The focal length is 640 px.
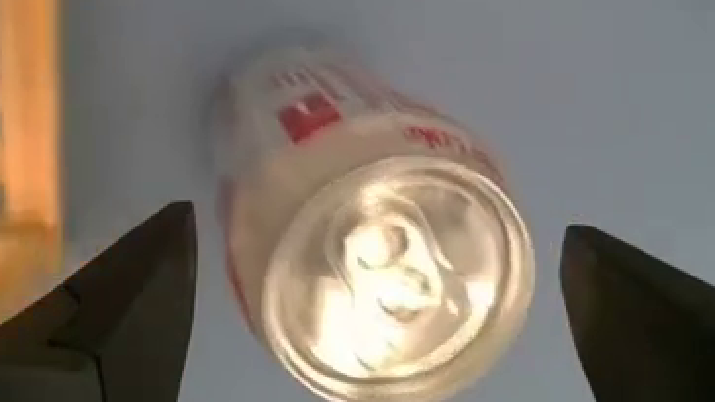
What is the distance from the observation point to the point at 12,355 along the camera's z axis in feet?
0.199

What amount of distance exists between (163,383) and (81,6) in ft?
0.518

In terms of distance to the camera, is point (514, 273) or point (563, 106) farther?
point (563, 106)

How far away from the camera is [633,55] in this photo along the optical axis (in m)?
0.258

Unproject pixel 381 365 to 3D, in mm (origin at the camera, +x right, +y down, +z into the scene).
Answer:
(4, 31, 124)

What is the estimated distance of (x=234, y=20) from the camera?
0.701 feet

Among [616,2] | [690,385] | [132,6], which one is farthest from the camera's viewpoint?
[616,2]

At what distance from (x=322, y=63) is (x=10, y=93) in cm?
9.5

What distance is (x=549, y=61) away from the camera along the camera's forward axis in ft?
0.817

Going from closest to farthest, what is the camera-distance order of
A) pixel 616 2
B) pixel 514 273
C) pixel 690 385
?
pixel 690 385
pixel 514 273
pixel 616 2

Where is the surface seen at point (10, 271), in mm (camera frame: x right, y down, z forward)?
(-109, 22, 199)

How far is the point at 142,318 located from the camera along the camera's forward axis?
7.4cm

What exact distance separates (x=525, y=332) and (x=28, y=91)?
0.737 ft

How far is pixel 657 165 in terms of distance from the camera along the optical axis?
280mm

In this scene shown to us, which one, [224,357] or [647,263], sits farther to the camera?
[224,357]

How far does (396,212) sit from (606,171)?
188 millimetres

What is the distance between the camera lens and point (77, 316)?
68mm

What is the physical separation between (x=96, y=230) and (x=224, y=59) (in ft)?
0.253

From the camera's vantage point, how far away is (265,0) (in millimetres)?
214

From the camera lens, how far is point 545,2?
24.0cm

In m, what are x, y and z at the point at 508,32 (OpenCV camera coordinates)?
(0.057, -0.064, 0.240)

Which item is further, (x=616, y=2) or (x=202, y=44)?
(x=616, y=2)

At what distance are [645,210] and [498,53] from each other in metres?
0.105
